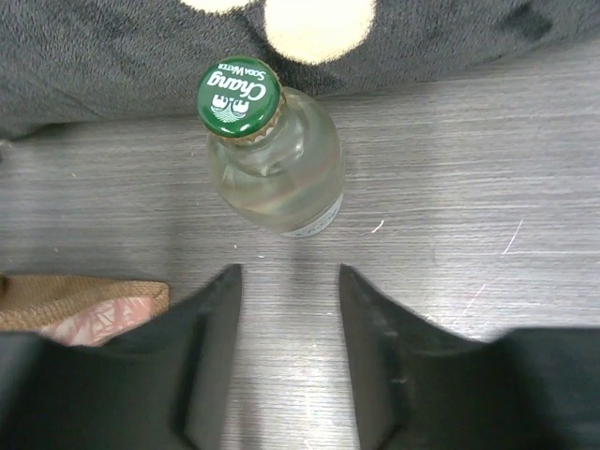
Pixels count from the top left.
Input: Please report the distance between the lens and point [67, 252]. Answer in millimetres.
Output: 298 millimetres
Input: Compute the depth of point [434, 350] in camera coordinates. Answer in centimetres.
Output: 6.5 centimetres
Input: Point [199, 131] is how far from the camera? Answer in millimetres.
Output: 293 millimetres
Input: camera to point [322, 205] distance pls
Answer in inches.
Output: 7.0 inches
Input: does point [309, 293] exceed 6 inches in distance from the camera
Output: yes
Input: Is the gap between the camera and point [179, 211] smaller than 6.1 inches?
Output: no
